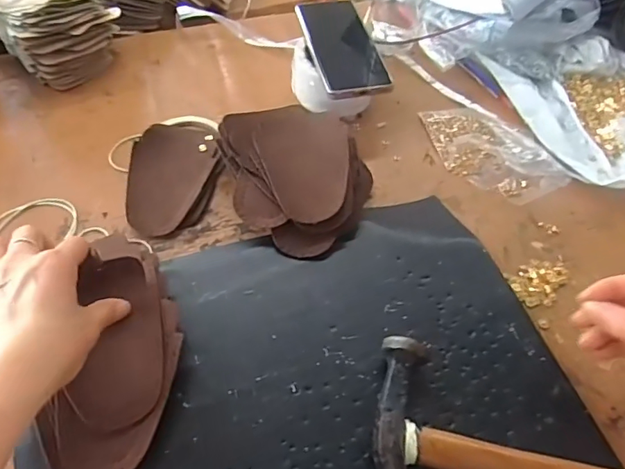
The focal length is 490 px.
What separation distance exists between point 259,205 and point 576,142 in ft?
1.235

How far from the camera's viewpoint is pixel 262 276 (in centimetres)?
43.7

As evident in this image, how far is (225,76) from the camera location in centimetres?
61.0

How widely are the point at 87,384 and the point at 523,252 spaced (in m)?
0.404

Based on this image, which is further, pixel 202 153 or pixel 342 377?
pixel 202 153

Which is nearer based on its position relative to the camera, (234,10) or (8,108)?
(8,108)

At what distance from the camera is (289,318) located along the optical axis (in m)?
0.418

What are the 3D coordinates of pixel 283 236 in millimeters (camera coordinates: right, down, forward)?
(-27, 1, 448)

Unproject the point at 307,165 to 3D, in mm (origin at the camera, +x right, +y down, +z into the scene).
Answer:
(-5, -65, 463)

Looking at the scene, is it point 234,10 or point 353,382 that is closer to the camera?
point 353,382

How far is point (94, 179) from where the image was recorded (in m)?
0.507

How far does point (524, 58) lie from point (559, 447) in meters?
0.455

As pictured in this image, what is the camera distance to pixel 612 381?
0.431m

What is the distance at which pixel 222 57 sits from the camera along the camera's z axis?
2.064 feet

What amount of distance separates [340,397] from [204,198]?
232 millimetres

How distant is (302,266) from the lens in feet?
1.460

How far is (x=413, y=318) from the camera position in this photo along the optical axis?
0.425 m

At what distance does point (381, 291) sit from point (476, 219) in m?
0.151

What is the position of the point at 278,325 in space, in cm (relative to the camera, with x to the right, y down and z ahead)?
(-2.9, 7.5, 41.3)

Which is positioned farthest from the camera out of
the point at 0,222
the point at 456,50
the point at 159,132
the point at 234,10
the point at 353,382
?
the point at 234,10

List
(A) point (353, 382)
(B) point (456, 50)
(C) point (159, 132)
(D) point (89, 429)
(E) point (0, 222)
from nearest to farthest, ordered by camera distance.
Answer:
1. (D) point (89, 429)
2. (A) point (353, 382)
3. (E) point (0, 222)
4. (C) point (159, 132)
5. (B) point (456, 50)

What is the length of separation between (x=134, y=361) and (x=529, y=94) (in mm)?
522

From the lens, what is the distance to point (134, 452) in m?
0.343
